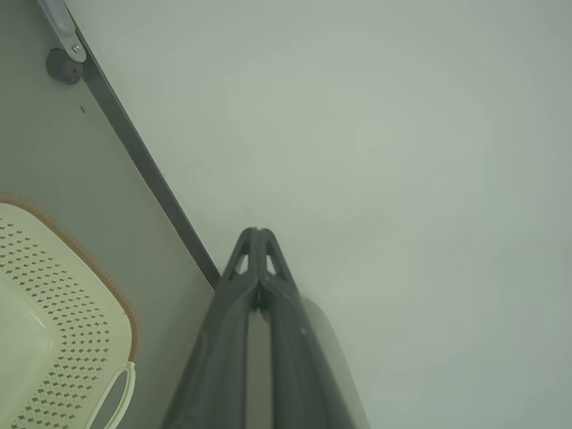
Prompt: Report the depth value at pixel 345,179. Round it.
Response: approx. 0.64 m

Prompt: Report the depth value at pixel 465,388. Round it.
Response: approx. 0.94 m

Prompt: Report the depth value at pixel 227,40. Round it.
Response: approx. 0.52 m

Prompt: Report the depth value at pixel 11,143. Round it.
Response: approx. 0.41 m

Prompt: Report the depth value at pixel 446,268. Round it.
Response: approx. 0.72 m

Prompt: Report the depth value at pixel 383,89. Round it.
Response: approx. 0.54 m

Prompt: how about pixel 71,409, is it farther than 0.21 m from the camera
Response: yes

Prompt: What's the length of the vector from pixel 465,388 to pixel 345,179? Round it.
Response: approx. 0.83 m

